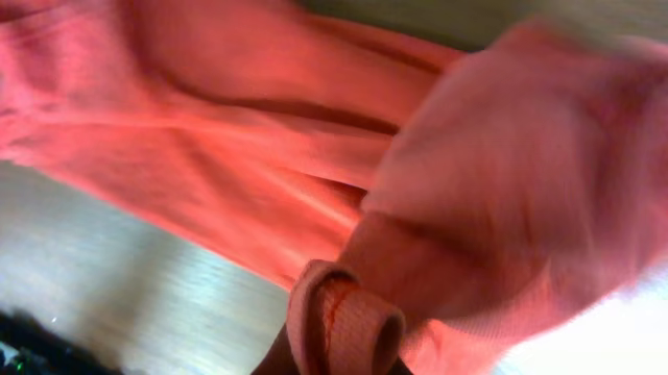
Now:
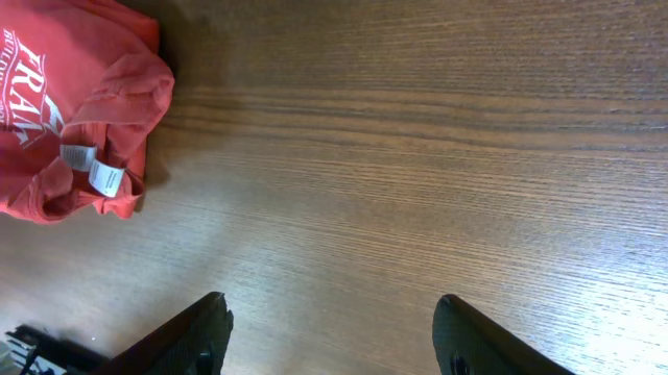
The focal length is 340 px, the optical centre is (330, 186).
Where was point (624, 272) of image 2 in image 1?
out of view
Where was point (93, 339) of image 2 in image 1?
[54, 320]
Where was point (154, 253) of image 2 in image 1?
[137, 236]
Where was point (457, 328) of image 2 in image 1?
on the gripper
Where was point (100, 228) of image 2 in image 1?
[73, 200]
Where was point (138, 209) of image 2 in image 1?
hidden
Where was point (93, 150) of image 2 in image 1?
moved
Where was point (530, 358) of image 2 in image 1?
on the gripper
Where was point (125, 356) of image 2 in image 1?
on the gripper
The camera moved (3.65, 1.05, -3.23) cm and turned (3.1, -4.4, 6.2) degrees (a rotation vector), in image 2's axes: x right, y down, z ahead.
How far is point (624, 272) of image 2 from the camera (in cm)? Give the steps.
Same point in image 1: out of view, so can't triangulate
Estimated depth ≈ 18.5 cm
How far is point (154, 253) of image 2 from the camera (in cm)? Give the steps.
Same point in image 1: (137, 236)
Lens distortion: small
Without the rotation = (137, 236) rotated by (-3.1, 4.4, -6.2) degrees = (175, 271)
Shift in x = 175 − 154 = 21 px
Pixels from centre = 175 − 330 = -155 px
Depth = (focal length × move right − pixels from centre × move ahead) / shift = (340 × 3.65 − (-155) × (-3.23)) / 21 = (1241 − 500.65) / 21 = 740.35 / 21 = 35.3 cm
